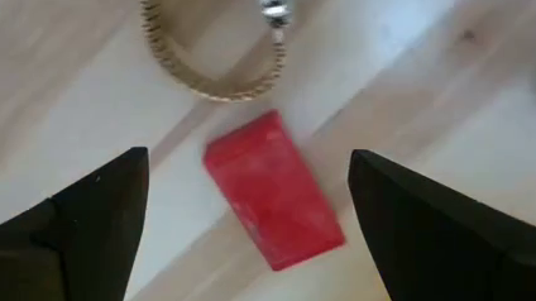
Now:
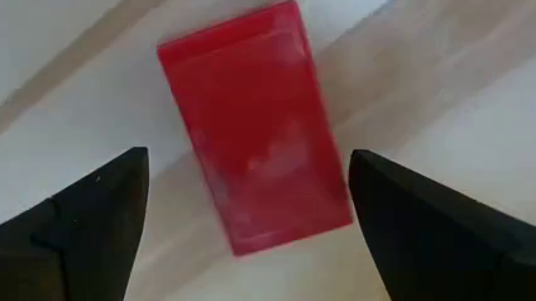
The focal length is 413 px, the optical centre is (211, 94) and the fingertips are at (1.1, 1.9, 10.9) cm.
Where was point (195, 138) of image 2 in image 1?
[234, 206]
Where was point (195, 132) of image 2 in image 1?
[233, 202]
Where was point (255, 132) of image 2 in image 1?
[268, 201]
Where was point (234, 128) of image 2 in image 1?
[254, 200]
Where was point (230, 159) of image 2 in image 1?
[256, 219]
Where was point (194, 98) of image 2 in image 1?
[226, 185]
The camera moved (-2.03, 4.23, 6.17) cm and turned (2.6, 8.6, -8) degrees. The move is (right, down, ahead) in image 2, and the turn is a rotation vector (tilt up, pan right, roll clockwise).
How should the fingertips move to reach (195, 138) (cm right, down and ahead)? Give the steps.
Same point in image 1: (234, 206)
Lens distortion: small
Corrected for the turn = (234, 206) rotated by (-2.6, -8.6, 8) degrees = (154, 225)
Disparity in y = 225 - 138 = 87 px
Pixels from centre = 225 - 94 = 131 px
Depth = (focal length * move down - pixels from centre * move ahead) / disparity = (413 * 4.23 - 131 * 6.17) / 87 = (1746.99 - 808.27) / 87 = 938.72 / 87 = 10.8 cm
Right of the camera = (x - centre x) * depth / focal length = (195 - 211) * 10.8 / 413 = -0.4 cm
Down from the camera = (y - centre y) * depth / focal length = (138 - 94) * 10.8 / 413 = 1.2 cm
From the fingertips = (right, down, depth) - fingertips = (-0.4, 1.2, 10.8) - (1.1, 1.9, 10.9) = (-1.5, -0.7, -0.1) cm
Between the fingers? yes
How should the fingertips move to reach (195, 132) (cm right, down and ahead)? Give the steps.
Same point in image 1: (233, 202)
Lens distortion: small
Corrected for the turn = (233, 202) rotated by (-2.6, -8.6, 8) degrees = (154, 221)
Disparity in y = 221 - 132 = 89 px
Pixels from centre = 221 - 94 = 127 px
Depth = (focal length * move down - pixels from centre * move ahead) / disparity = (413 * 4.23 - 127 * 6.17) / 89 = (1746.99 - 783.59) / 89 = 963.4 / 89 = 10.8 cm
Right of the camera = (x - centre x) * depth / focal length = (195 - 211) * 10.8 / 413 = -0.4 cm
Down from the camera = (y - centre y) * depth / focal length = (132 - 94) * 10.8 / 413 = 1.0 cm
From the fingertips = (right, down, depth) - fingertips = (-0.4, 1.0, 10.8) - (1.1, 1.9, 10.9) = (-1.5, -0.9, -0.1) cm
Between the fingers? yes
